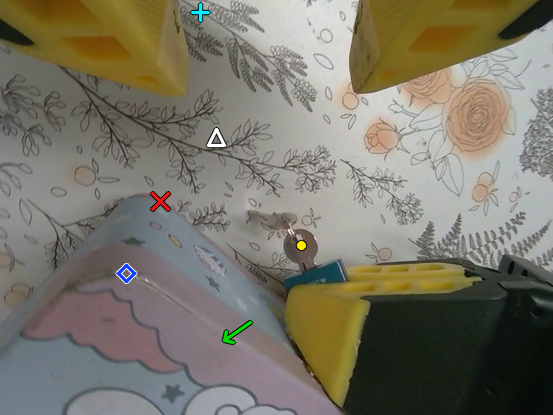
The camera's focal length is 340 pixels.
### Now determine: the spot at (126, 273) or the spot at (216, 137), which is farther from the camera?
the spot at (216, 137)

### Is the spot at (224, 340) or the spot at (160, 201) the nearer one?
the spot at (224, 340)

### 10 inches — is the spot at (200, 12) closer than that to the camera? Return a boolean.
true

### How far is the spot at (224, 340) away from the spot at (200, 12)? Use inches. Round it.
about 5 inches

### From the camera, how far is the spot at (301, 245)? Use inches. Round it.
about 6 inches

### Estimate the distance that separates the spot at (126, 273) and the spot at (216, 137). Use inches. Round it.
about 4 inches

